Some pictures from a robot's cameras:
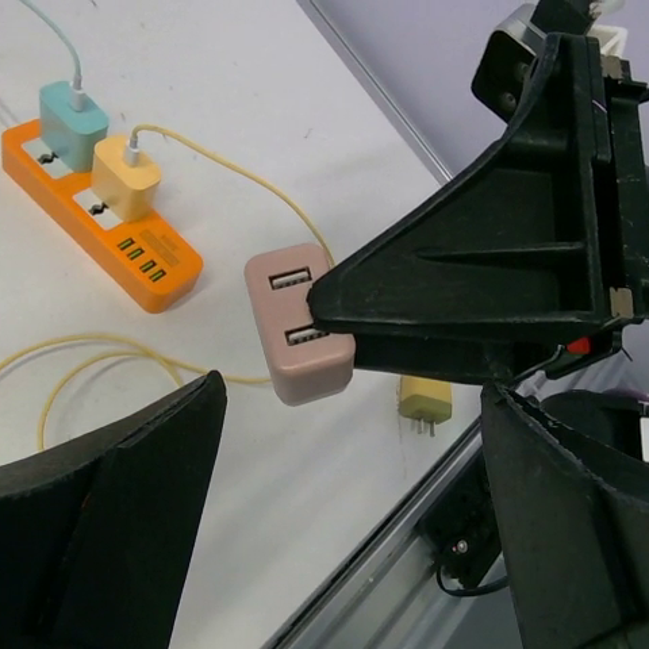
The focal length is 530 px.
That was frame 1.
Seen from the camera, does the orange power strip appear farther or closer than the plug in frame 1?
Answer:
farther
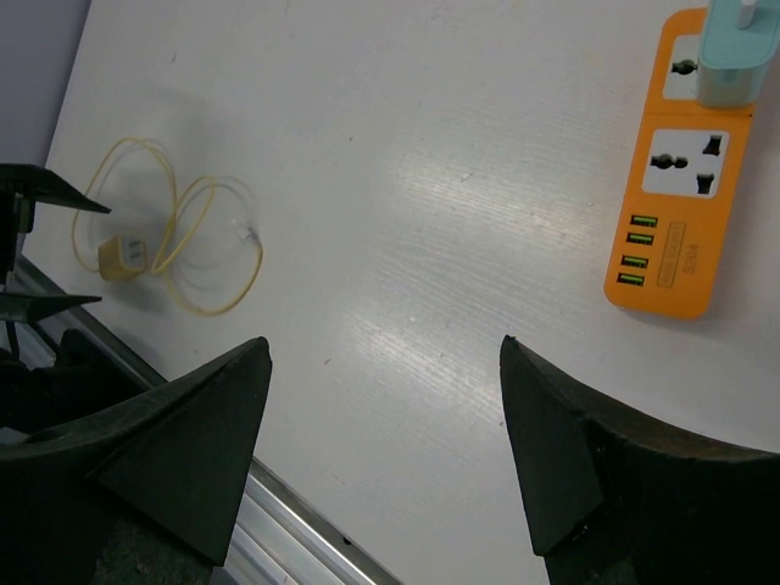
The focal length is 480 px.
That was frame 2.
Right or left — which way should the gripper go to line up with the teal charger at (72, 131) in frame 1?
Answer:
left
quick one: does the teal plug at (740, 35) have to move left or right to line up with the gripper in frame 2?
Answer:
left
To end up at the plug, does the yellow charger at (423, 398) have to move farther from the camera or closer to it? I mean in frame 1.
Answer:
closer
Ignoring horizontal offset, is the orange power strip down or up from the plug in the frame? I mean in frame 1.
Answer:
up
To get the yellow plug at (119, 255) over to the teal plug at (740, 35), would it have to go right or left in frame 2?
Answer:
right
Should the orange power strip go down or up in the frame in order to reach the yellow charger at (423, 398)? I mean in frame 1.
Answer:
down
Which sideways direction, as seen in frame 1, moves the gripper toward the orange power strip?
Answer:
left
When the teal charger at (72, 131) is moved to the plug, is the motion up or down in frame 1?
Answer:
down
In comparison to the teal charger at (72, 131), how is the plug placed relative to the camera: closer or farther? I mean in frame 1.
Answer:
closer
